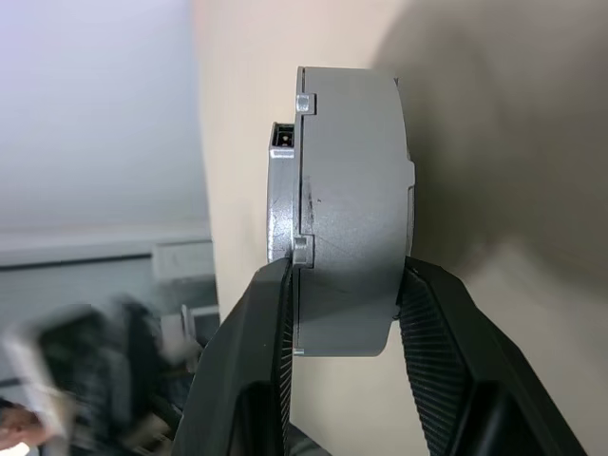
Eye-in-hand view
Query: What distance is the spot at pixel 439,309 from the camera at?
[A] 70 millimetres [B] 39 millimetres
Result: A
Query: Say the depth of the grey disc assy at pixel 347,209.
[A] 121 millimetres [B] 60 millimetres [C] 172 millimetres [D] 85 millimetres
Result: D
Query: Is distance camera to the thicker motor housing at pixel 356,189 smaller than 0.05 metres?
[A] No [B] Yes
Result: A
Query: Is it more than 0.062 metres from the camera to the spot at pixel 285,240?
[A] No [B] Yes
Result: B
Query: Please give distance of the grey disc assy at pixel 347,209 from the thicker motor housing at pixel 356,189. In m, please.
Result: 0.005 metres.
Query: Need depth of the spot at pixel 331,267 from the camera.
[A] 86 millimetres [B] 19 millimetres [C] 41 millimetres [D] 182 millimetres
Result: A
